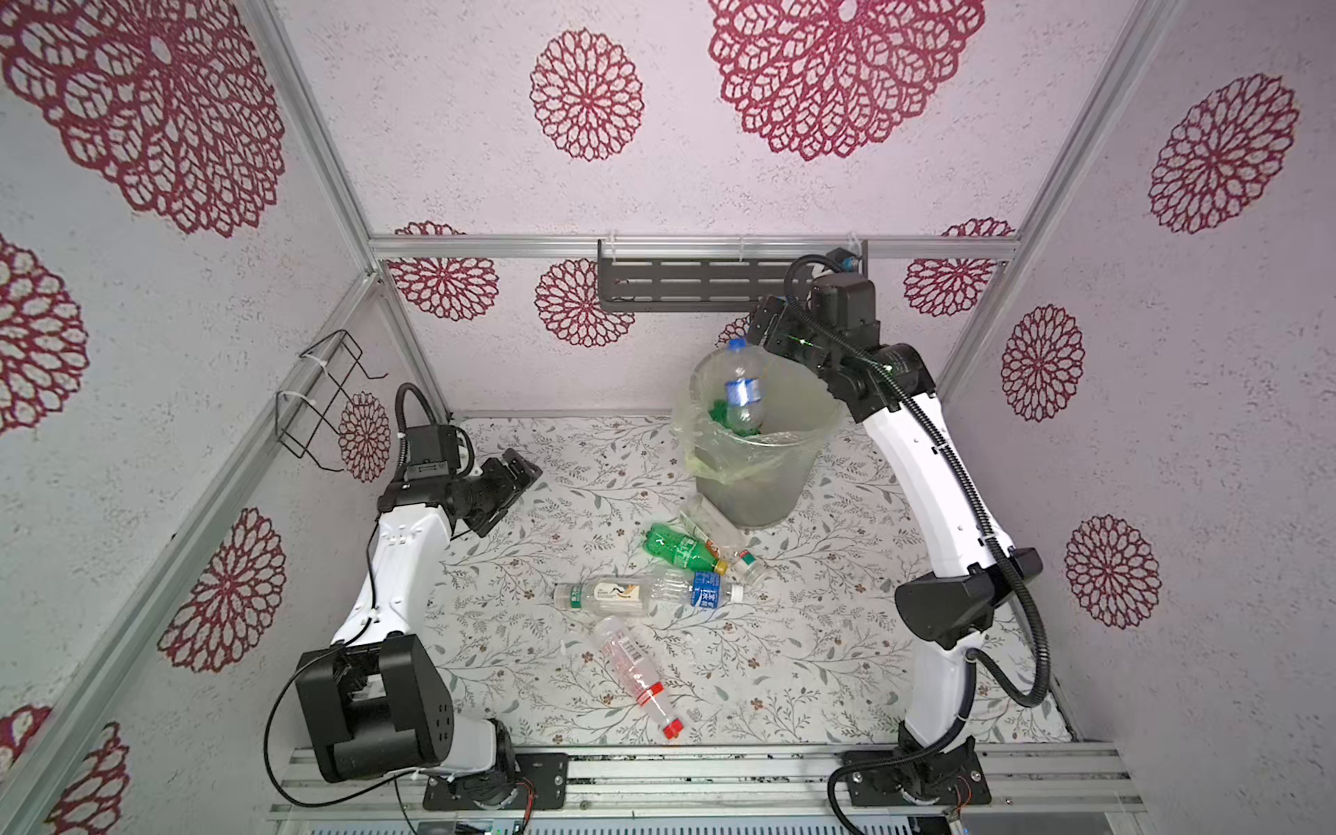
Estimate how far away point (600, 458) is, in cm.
114.9
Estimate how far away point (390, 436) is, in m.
1.06
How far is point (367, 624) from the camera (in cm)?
44.4
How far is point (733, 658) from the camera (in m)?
0.87
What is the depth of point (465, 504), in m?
0.65
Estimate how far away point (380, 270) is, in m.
0.96
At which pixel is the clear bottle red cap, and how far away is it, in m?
(637, 670), 0.808 m
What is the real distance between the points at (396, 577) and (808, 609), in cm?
69.2
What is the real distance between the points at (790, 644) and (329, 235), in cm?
103.9
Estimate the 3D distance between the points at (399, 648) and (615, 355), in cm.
83.6
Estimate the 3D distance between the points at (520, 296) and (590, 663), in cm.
71.5
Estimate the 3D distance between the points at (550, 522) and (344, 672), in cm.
60.1
